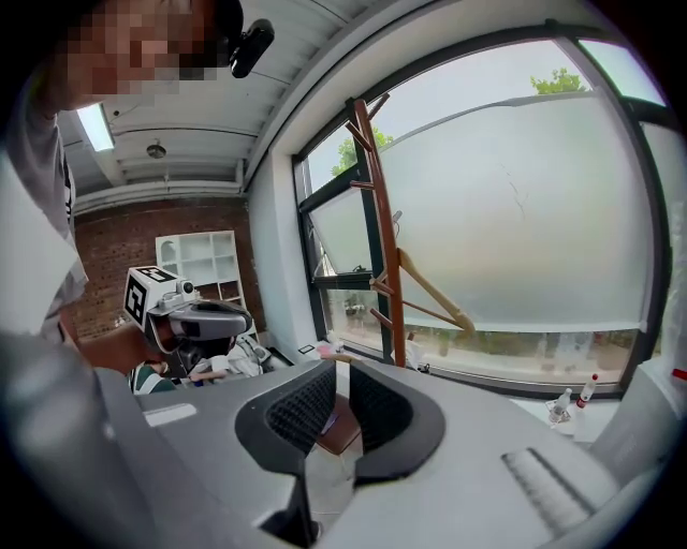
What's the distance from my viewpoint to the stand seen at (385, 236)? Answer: About 412mm.
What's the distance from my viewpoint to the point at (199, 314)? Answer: About 161mm.
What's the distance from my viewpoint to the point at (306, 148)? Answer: About 1502mm.
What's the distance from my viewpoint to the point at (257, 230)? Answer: About 2041mm.
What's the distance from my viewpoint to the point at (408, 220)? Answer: About 968mm.
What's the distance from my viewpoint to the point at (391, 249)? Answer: About 411mm.
